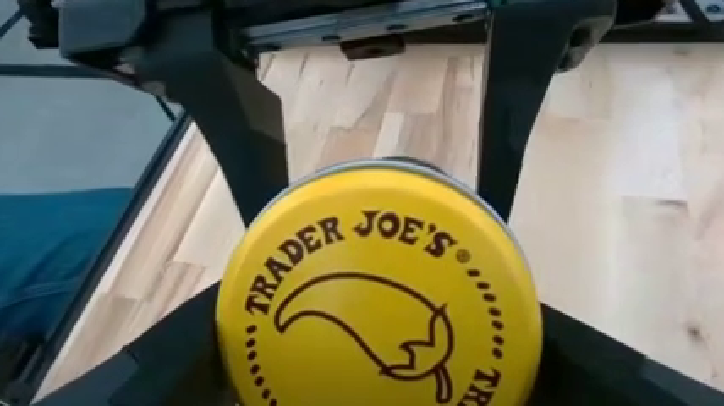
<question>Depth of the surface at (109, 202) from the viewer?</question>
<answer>Roughly 0.658 m</answer>
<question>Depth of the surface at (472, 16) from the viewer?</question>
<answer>Roughly 0.168 m</answer>
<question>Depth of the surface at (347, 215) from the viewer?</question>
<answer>Roughly 0.077 m</answer>
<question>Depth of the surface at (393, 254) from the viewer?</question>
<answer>Roughly 0.077 m</answer>
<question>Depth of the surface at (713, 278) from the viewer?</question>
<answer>Roughly 0.346 m</answer>
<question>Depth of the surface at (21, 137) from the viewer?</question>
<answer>Roughly 1.845 m</answer>
